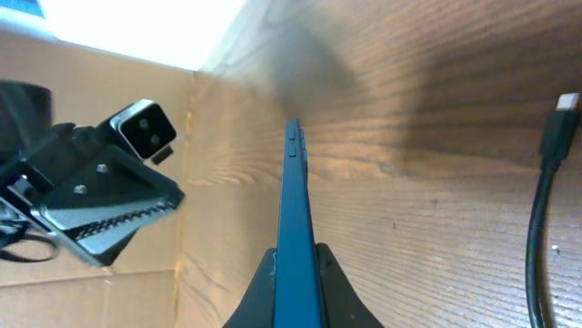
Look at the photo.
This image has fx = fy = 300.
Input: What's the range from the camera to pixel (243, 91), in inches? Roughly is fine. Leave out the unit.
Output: 20
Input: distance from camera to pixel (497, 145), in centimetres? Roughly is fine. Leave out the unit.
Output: 16
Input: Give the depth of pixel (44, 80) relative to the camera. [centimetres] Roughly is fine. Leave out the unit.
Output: 73
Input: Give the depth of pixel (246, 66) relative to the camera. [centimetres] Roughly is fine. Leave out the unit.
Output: 51
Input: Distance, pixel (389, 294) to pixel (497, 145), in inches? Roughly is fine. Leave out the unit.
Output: 5
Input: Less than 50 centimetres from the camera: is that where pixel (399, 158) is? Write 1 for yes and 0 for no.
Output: 1
